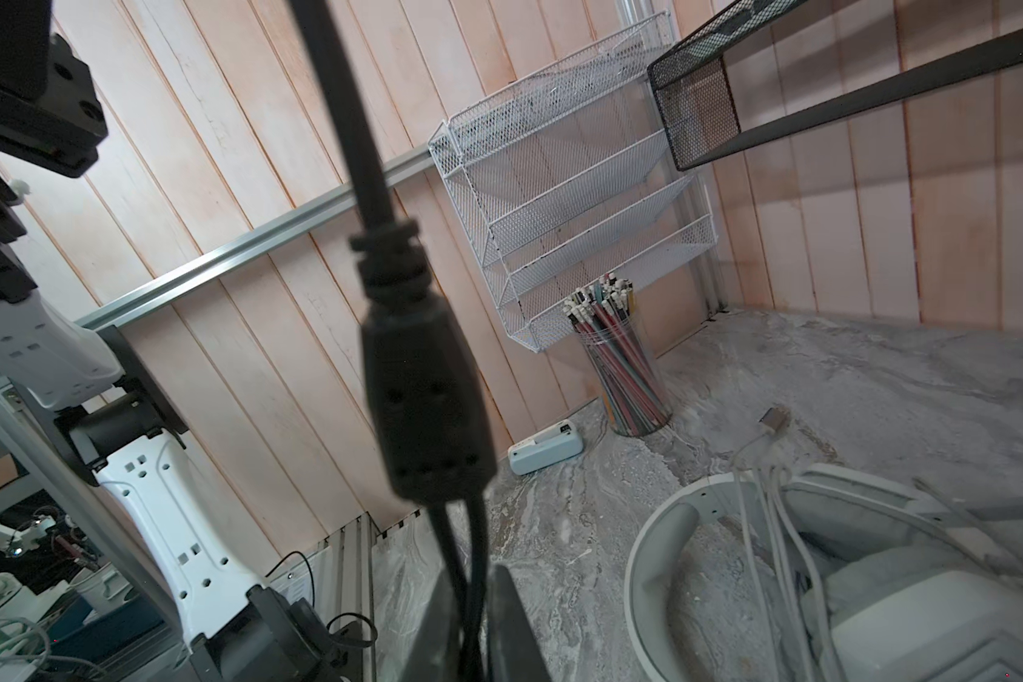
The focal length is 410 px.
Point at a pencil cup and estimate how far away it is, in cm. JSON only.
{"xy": [619, 352], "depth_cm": 50.5}
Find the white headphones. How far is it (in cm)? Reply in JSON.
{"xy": [951, 653], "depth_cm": 17.4}
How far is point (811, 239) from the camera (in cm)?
57.4
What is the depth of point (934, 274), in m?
0.470
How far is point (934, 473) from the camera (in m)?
0.329
